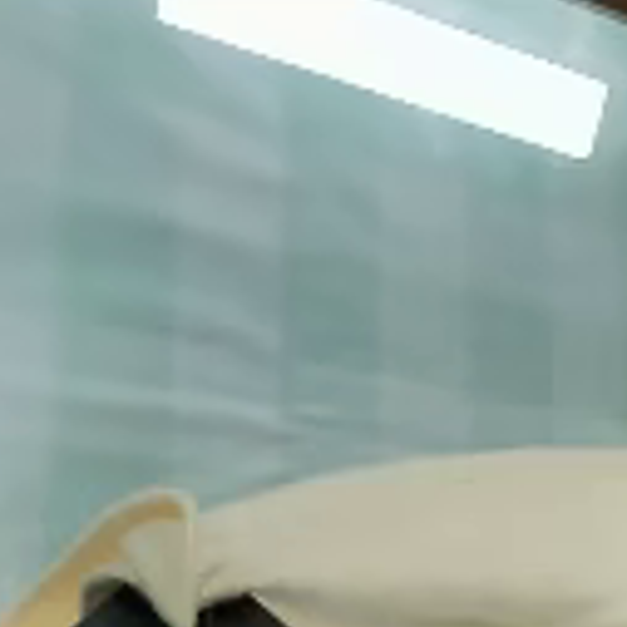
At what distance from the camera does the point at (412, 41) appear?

44.1 cm.

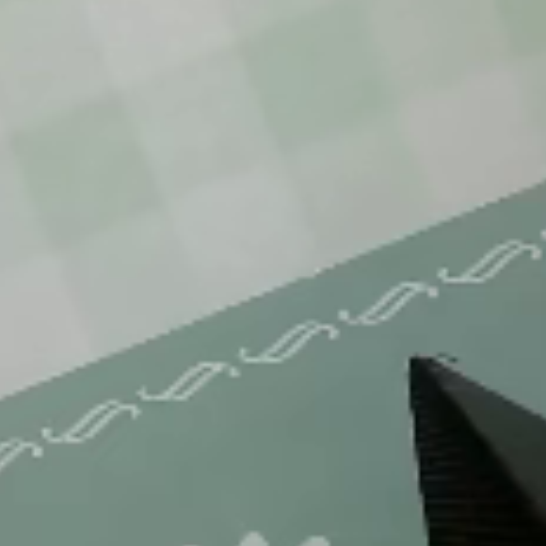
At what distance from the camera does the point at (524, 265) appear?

36.7 cm.

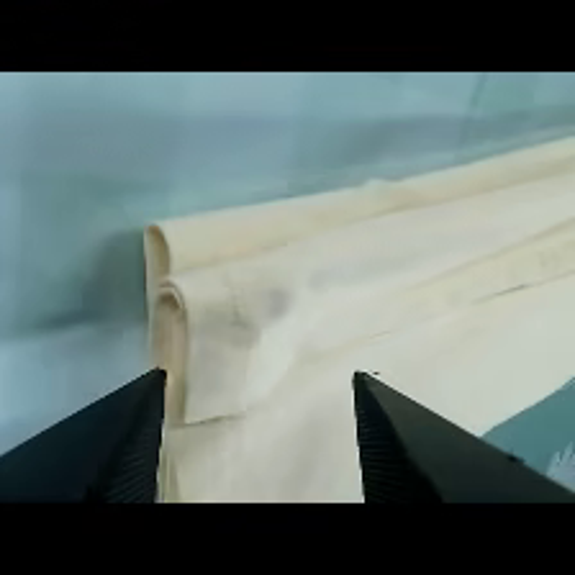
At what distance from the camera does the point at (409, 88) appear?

20.6 cm.

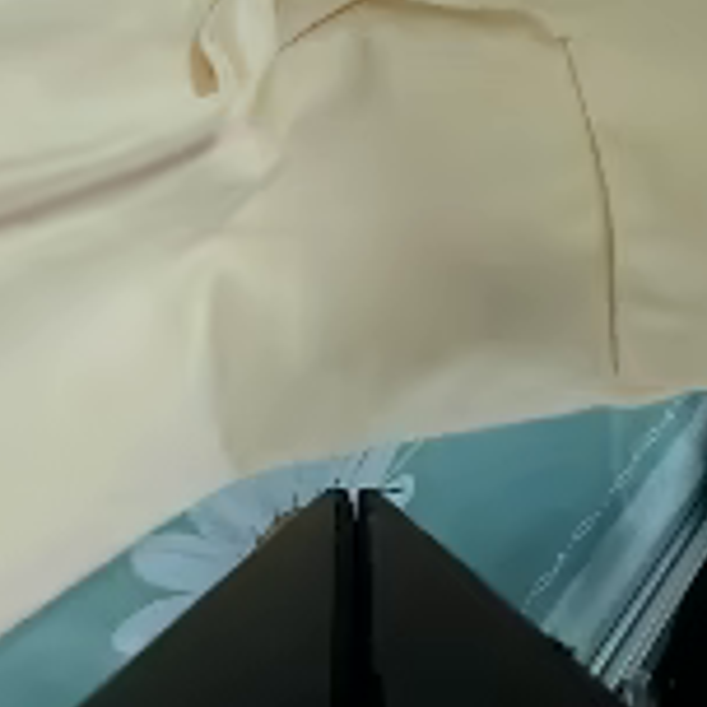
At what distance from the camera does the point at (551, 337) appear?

39.5 cm.

